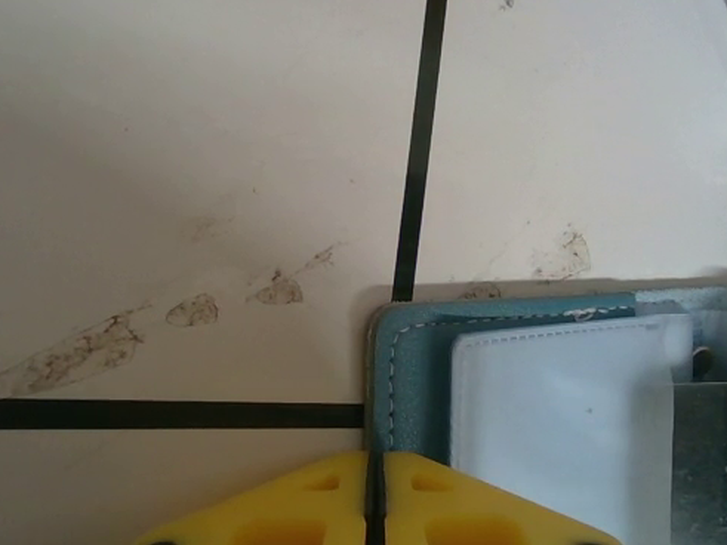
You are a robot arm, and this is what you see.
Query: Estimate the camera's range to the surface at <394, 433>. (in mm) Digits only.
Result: 93
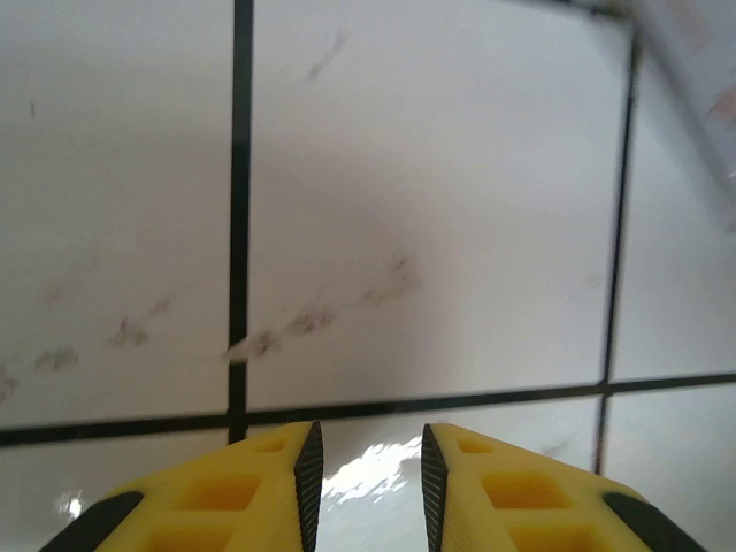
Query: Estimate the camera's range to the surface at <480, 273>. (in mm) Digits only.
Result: 112
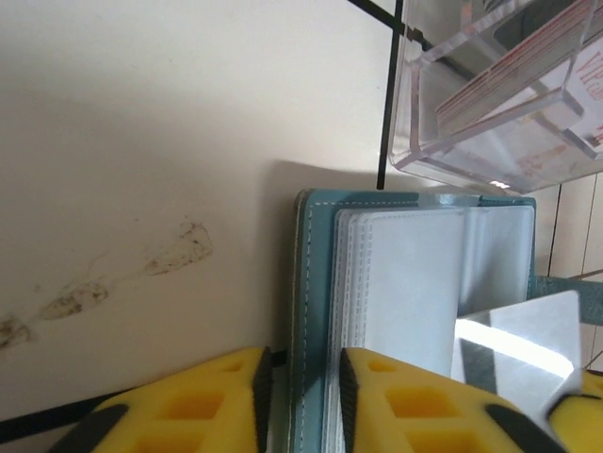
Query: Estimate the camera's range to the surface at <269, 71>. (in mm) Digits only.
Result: 87
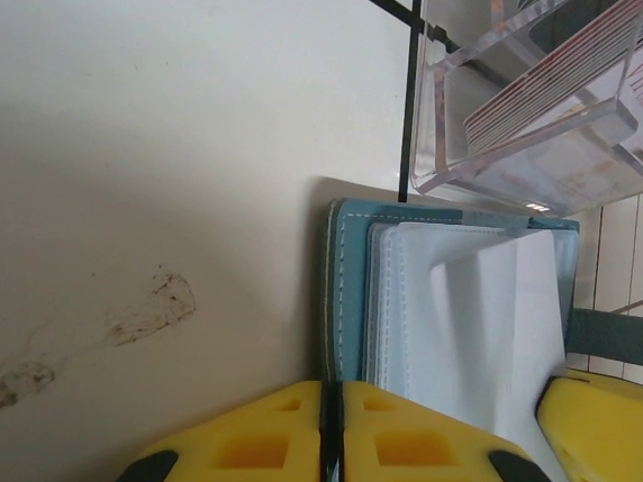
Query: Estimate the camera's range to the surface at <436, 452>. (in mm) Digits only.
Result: 69
